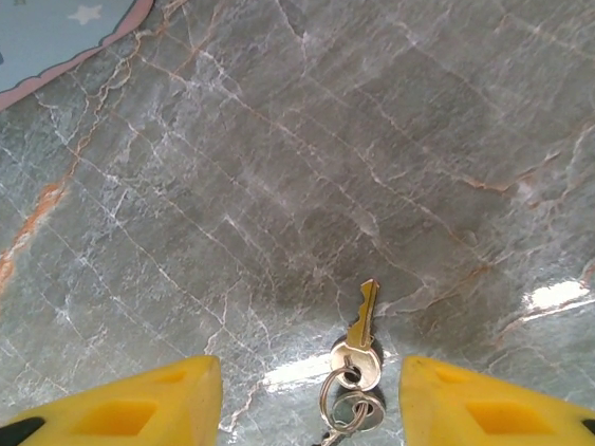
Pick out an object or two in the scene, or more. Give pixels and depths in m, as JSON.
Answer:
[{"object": "table", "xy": [463, 117], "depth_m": 0.089}, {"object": "key", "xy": [361, 316], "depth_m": 0.105}]

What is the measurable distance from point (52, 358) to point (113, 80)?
94mm

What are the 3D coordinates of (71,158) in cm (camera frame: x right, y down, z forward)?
(-6.4, -1.9, 11.9)

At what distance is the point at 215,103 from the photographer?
103 millimetres

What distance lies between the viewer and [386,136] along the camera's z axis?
0.094m

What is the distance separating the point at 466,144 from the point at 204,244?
71 millimetres

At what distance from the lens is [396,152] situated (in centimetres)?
9.4

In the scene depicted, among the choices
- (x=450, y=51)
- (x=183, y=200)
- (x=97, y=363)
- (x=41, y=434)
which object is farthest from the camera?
(x=97, y=363)

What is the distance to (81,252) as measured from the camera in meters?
0.125

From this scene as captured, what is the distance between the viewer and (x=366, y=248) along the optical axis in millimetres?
101

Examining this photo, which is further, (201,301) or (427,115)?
(201,301)

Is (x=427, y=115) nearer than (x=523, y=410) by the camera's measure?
No

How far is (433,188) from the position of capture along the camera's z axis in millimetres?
94

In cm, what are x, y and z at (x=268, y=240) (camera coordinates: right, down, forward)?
(-0.7, 0.5, 10.8)

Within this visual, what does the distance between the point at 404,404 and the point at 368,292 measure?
27mm

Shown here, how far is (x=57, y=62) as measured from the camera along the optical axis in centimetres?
10.4

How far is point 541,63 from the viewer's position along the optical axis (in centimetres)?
8.2
